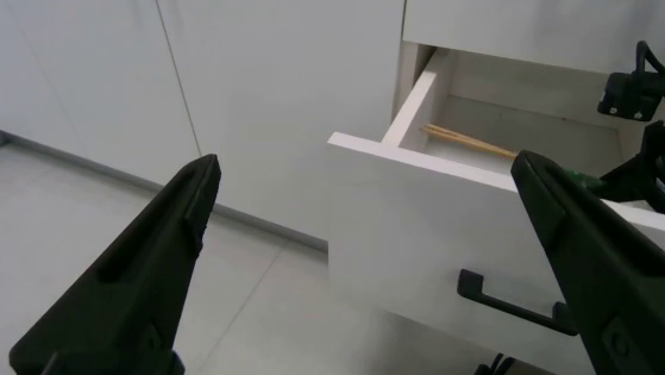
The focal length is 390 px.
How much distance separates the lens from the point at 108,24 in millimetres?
683

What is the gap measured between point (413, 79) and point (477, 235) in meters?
0.285

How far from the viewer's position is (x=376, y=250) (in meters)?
0.374

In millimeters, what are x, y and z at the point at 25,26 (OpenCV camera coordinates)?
(-599, -314, 779)

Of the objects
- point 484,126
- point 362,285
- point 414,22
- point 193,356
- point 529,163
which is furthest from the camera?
point 193,356

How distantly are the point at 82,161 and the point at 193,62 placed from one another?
2.078 feet

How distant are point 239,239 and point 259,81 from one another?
413mm

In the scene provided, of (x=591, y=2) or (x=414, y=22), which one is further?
(x=414, y=22)

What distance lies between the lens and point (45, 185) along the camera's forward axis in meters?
1.042

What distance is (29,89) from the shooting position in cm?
90.2

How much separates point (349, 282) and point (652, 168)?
0.310 meters

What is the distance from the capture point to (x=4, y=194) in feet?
3.358

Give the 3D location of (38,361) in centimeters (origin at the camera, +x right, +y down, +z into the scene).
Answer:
(-4.9, 2.9, 6.5)

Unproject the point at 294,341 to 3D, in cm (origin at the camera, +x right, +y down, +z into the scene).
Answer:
(-7.2, 29.1, 73.7)

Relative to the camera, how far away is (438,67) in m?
0.515

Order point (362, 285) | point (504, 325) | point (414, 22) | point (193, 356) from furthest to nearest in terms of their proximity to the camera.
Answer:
point (193, 356), point (414, 22), point (362, 285), point (504, 325)

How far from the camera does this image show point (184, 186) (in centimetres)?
11.4

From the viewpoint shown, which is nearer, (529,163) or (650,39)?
(529,163)

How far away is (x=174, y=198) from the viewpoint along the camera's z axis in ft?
0.355

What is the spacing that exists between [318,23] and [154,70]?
34.6 cm

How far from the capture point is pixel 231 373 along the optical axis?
0.706 m

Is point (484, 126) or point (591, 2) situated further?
point (484, 126)

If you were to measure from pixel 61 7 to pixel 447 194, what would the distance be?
2.546 ft
